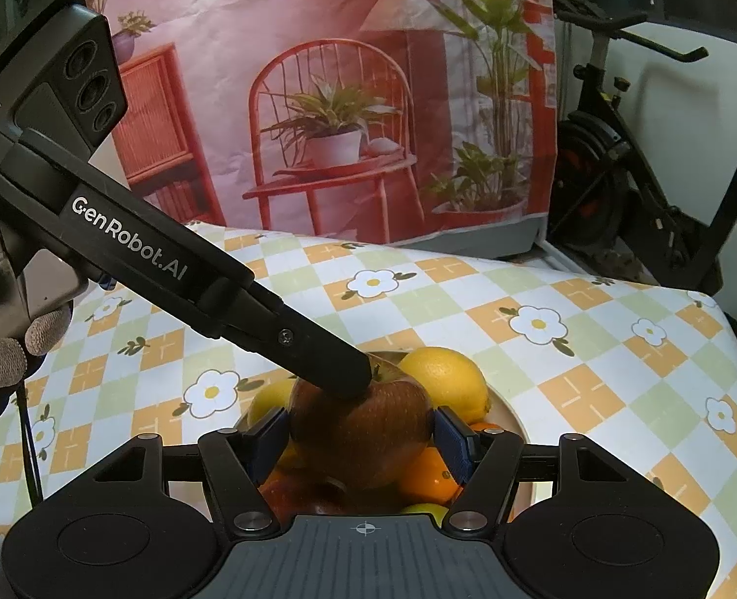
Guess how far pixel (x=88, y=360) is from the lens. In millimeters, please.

349 mm.

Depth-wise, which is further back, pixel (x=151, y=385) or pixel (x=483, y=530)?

Pixel (x=151, y=385).

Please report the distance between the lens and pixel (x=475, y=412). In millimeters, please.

202 mm.

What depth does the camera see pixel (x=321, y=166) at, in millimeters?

873 mm.

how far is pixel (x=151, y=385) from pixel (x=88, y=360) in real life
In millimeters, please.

141 mm.

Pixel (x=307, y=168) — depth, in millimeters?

865 mm.

